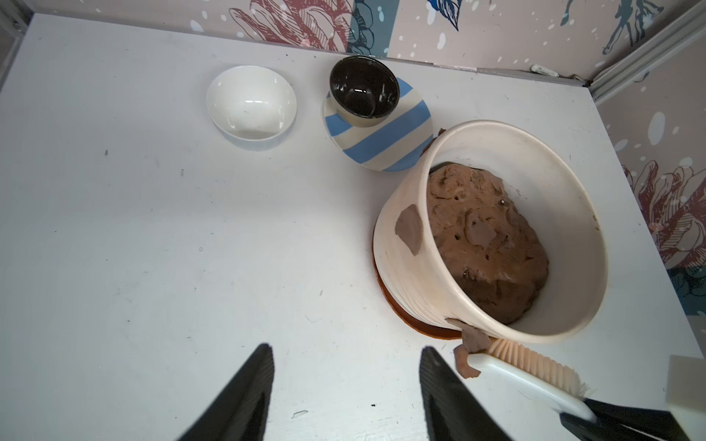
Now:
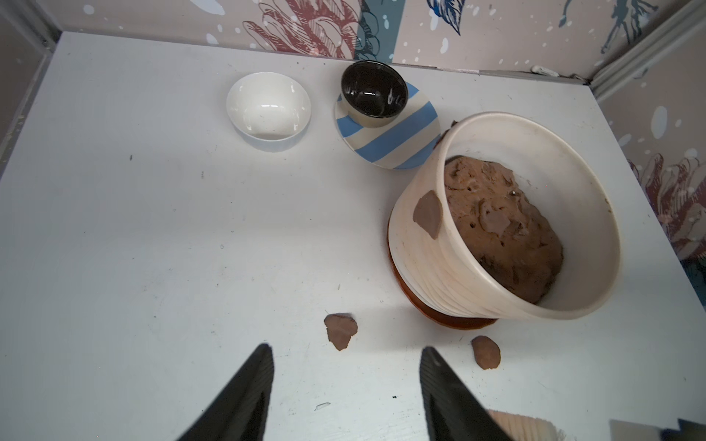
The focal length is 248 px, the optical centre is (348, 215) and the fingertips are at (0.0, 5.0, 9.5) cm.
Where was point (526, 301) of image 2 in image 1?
[502, 323]
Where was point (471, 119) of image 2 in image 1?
[459, 127]
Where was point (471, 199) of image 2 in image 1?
[458, 208]
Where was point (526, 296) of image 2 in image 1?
[506, 313]
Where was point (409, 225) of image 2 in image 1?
[392, 236]
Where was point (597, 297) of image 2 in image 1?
[579, 320]
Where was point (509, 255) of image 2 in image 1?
[493, 268]
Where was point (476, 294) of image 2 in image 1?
[454, 312]
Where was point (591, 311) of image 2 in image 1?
[572, 334]
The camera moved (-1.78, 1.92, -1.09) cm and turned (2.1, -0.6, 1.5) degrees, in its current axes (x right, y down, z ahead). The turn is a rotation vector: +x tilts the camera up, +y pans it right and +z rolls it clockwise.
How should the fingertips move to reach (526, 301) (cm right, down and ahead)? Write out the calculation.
In image 1: (502, 323)
Lens distortion: small
With the camera's turn undone = (502, 323) rotated by (-2.1, 0.6, -1.5) degrees = (511, 331)
Shift in y = 331 - 301 = 30 px
Pixels from centre = 331 - 215 = 116 px
Depth = (focal length × move down - pixels from centre × move ahead) / shift = (248 × 1.92 - 116 × (-1.09)) / 30 = (476.16 - (-126.44)) / 30 = 602.6 / 30 = 20.1 cm
Right of the camera ≈ 14.4 cm
Down from the camera ≈ 6.5 cm
Offset = (right, down, depth) - fingertips = (14.4, 6.5, 20.1) - (0.0, 5.0, 9.5) = (14.4, 1.5, 10.6) cm
Between the fingers? no
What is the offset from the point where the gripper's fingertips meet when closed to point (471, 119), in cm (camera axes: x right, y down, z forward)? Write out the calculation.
In image 1: (459, 127)
Lens distortion: small
With the camera's turn undone = (459, 127) rotated by (-2.1, 0.6, -1.5) degrees = (459, 134)
Shift in y = 134 - 119 = 15 px
Pixels from centre = 134 - 215 = -81 px
Depth = (focal length × move down - pixels from centre × move ahead) / shift = (248 × 1.92 - (-81) × (-1.09)) / 15 = (476.16 - 88.29) / 15 = 387.87 / 15 = 25.9 cm
Right of the camera ≈ 12.8 cm
Down from the camera ≈ -9.4 cm
Offset = (right, down, depth) - fingertips = (12.8, -9.4, 25.9) - (0.0, 5.0, 9.5) = (12.8, -14.4, 16.4) cm
Between the fingers? no
